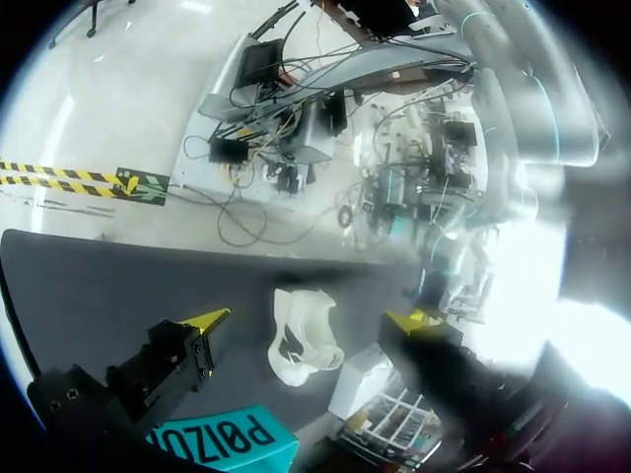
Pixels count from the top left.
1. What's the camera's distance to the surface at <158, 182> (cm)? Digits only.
79.0
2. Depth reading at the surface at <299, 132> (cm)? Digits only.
103.3
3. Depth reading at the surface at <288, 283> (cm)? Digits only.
44.5
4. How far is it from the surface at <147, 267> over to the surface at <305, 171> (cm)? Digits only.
116.2
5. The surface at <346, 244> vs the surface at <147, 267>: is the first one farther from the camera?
yes
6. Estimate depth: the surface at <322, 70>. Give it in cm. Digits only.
65.0
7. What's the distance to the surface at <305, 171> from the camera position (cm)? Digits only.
128.4
